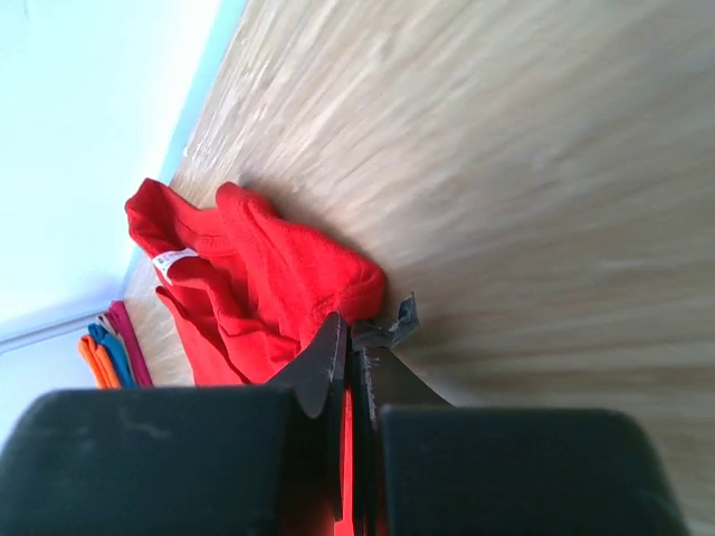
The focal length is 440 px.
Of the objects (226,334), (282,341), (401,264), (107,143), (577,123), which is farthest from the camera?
(107,143)

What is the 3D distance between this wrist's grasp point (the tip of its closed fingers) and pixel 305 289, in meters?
0.021

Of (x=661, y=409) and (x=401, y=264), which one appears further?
(x=401, y=264)

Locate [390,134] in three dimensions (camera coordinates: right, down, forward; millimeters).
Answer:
(9, -36, 119)

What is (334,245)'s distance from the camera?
0.485 feet

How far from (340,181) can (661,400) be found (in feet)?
0.339

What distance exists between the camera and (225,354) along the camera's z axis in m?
0.237

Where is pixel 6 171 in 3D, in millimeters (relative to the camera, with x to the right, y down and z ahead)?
(-200, -55, 246)

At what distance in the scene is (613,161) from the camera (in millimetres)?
77

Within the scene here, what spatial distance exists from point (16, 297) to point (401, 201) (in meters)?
0.559

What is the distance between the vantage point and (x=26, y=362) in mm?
820

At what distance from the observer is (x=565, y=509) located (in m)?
0.029

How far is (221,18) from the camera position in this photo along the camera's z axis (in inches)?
6.89

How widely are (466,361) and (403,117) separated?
68 mm

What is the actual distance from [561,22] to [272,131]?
4.57 inches

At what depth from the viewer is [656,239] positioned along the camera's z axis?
75mm

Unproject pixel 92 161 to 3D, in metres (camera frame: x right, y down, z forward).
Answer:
(-0.169, -0.067, 0.274)

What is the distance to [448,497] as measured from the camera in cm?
3.3

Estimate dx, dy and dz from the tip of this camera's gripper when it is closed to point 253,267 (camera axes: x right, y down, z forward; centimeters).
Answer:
(-4.2, -1.8, 3.7)

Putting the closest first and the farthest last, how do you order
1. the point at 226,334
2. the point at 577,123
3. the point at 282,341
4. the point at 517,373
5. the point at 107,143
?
the point at 577,123 → the point at 517,373 → the point at 282,341 → the point at 226,334 → the point at 107,143

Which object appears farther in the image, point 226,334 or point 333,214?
point 226,334

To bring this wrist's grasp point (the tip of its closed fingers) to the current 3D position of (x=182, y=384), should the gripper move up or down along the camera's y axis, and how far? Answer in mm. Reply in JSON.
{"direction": "down", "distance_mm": 111}

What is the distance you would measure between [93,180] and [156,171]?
0.041 metres

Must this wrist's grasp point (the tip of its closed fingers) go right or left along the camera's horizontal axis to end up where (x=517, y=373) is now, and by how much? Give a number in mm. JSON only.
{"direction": "right", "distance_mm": 42}

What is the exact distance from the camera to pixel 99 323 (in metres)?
0.651

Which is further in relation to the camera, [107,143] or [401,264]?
[107,143]

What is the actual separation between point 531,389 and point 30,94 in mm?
236
